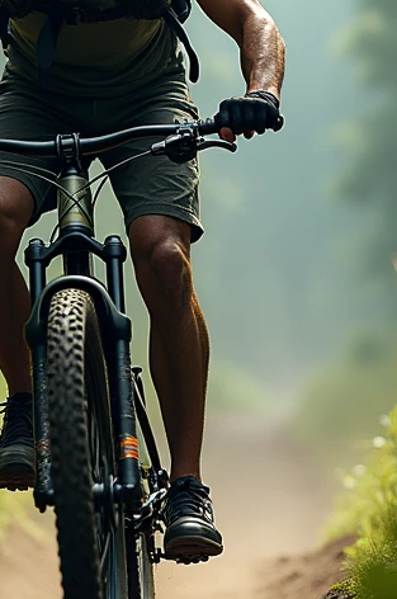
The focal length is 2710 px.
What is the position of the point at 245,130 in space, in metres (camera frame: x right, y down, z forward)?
(0.14, -0.50, 7.94)

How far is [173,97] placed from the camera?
9.88 m

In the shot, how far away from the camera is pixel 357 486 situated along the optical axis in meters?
16.6

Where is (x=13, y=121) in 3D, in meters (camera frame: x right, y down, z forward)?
(-0.67, -0.64, 9.76)

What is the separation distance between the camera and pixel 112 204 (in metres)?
54.5

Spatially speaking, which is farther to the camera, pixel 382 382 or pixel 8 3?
pixel 382 382

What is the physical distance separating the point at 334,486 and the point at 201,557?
19.0 metres

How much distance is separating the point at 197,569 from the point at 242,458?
18.7 metres

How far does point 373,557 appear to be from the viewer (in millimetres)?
8914

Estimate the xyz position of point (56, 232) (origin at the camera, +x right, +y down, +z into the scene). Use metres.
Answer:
(-0.45, -0.21, 8.64)

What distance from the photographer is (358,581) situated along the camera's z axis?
8.69 meters

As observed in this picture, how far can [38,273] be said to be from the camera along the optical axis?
27.2 feet

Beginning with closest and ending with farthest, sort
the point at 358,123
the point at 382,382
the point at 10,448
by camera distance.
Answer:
1. the point at 10,448
2. the point at 382,382
3. the point at 358,123

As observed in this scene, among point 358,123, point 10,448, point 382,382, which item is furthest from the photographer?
point 358,123

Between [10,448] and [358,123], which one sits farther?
[358,123]

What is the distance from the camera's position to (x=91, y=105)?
9.94 meters

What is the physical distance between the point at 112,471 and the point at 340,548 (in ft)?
20.8

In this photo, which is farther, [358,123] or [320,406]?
[358,123]

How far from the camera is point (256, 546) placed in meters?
20.7

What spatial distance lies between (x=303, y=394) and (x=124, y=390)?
4366 cm

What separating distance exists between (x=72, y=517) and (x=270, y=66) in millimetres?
2226

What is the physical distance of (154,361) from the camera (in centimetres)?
918

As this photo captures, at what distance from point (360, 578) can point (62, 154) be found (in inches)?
63.4
